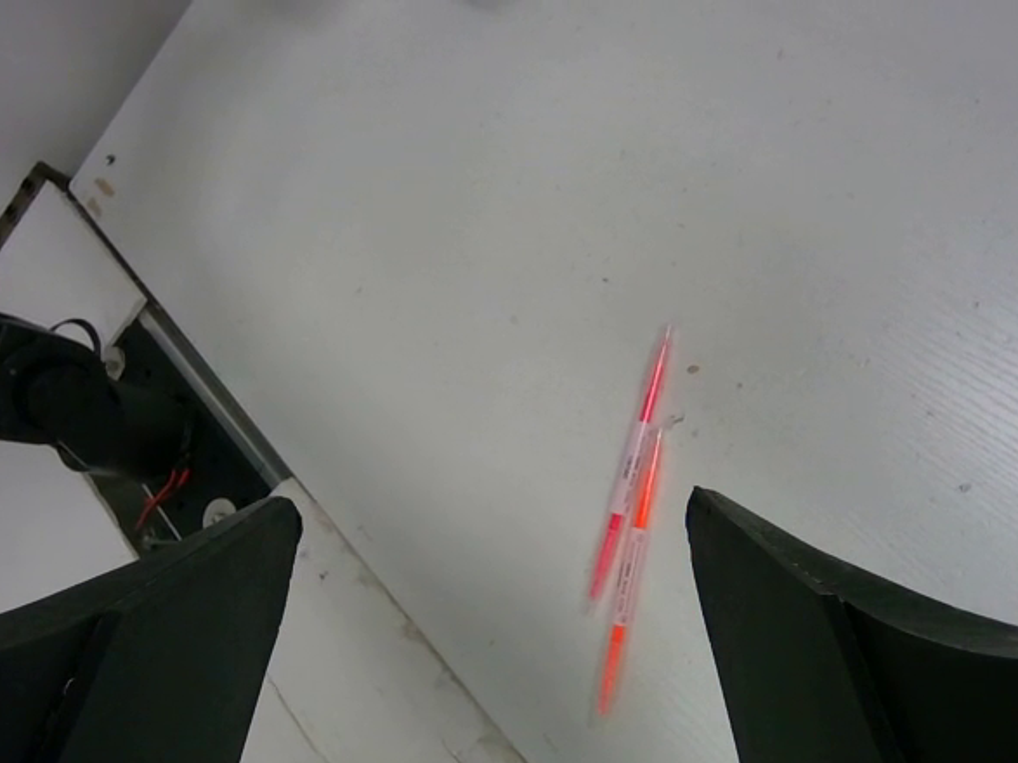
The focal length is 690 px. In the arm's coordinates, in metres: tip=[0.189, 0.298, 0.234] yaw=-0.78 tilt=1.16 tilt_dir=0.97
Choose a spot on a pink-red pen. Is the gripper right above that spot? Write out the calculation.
Pink-red pen: at (625, 481)
Where the gripper would land: (677, 555)
Gap right in the picture ≈ -0.023 m
Gap up in the picture ≈ 0.038 m
Picture right, in the arm's axes = (cos(yaw), sin(yaw)) = (cos(-0.78), sin(-0.78)) = (0.711, -0.703)
Picture up, in the arm's axes = (-sin(yaw), cos(yaw)) = (0.703, 0.711)
Move = gap right × picture right + gap up × picture up = -0.023 × (0.711, -0.703) + 0.038 × (0.703, 0.711) = (0.010, 0.043) m
Target = tip + move = (0.189, 0.298) + (0.010, 0.043) = (0.199, 0.341) m
Distance to move = √(0.010² + 0.043²) = 0.044 m
Lined up (within 0.02 m)? 0.044 ≥ 0.02, so no
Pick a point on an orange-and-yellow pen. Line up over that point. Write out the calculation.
Orange-and-yellow pen: at (640, 524)
Where the gripper would land: (677, 555)
Gap right in the picture ≈ -0.017 m
Gap up in the picture ≈ 0.016 m
Picture right, in the arm's axes = (cos(yaw), sin(yaw)) = (cos(-0.78), sin(-0.78)) = (0.711, -0.703)
Picture up, in the arm's axes = (-sin(yaw), cos(yaw)) = (0.703, 0.711)
Move = gap right × picture right + gap up × picture up = -0.017 × (0.711, -0.703) + 0.016 × (0.703, 0.711) = (-0.001, 0.023) m
Target = tip + move = (0.189, 0.298) + (-0.001, 0.023) = (0.188, 0.321) m
Distance to move = √((-0.001)² + 0.023²) = 0.023 m
Lined up to begin with (within 0.02 m)? 0.023 ≥ 0.02, so no
